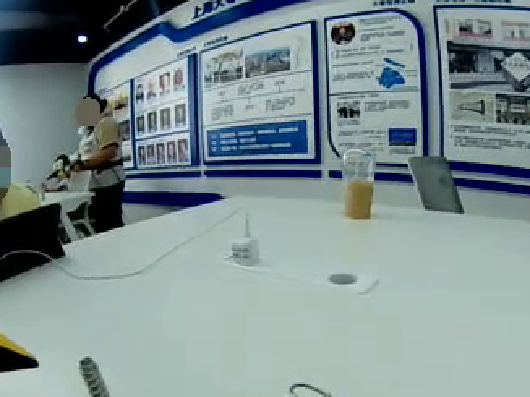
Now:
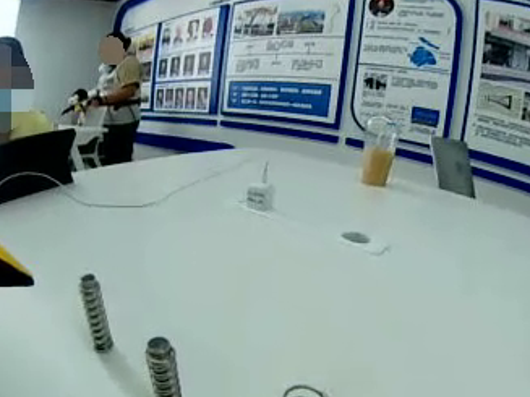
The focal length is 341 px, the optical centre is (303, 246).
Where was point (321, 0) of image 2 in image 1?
[284, 37]
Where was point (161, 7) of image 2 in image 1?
[130, 63]
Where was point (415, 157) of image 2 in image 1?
[399, 179]
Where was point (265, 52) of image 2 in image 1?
[237, 97]
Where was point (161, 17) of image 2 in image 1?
[132, 73]
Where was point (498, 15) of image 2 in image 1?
[457, 22]
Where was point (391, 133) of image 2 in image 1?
[367, 164]
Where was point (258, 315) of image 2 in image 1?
[251, 373]
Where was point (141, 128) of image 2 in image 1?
[128, 187]
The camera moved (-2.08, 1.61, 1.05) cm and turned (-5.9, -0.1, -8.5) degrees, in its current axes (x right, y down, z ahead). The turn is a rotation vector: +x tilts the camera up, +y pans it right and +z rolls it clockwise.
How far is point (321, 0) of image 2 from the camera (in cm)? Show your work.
Same point in image 1: (284, 37)
Lens distortion: too large to triangulate
Depth by eye ~ 201.8 cm
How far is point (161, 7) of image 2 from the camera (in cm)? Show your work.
Same point in image 1: (130, 63)
Lens distortion: too large to triangulate
Depth by eye ~ 289.5 cm
